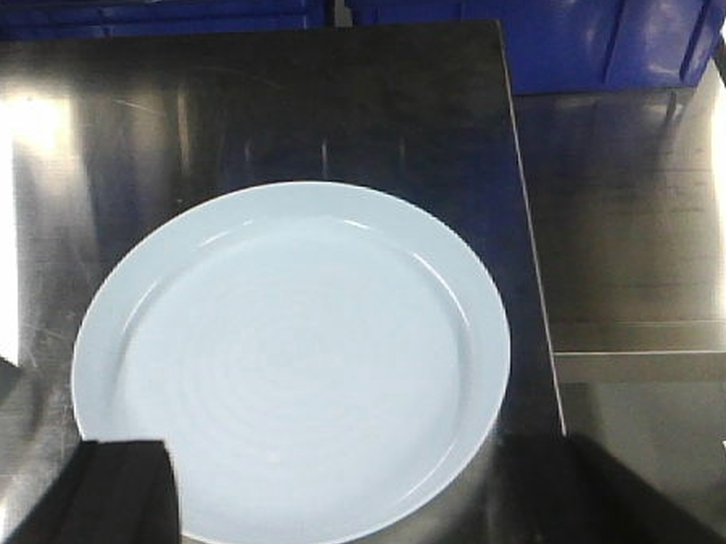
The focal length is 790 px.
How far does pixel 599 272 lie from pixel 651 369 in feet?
0.406

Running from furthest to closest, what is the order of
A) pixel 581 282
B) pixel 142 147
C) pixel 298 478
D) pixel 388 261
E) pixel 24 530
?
pixel 581 282, pixel 142 147, pixel 388 261, pixel 298 478, pixel 24 530

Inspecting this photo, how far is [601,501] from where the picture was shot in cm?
9.5

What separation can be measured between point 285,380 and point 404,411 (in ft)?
0.174

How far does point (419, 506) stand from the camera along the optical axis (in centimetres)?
29.2

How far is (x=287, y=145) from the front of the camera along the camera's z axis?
1.459 feet

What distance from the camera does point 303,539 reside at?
0.963 ft

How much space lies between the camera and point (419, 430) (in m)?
0.324

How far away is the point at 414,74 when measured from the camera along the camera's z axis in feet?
1.571

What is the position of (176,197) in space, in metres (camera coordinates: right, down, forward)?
(-0.100, -0.040, 0.423)

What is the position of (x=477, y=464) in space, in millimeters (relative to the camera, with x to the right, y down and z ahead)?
(45, 76, 319)

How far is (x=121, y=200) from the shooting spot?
1.389 feet

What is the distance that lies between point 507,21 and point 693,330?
1.434 feet

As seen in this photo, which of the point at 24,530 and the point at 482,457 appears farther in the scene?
the point at 482,457

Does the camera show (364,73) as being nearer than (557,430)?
No

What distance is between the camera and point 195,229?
385 mm

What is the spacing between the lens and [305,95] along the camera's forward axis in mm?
472

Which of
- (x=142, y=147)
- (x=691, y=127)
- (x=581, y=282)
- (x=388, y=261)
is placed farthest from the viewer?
(x=691, y=127)

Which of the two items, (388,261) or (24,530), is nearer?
(24,530)

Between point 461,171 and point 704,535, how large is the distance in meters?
0.351

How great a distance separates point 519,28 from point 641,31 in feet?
0.515

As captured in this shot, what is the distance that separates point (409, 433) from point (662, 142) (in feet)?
2.740

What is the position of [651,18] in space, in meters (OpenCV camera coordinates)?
(0.357, -0.316, 1.022)
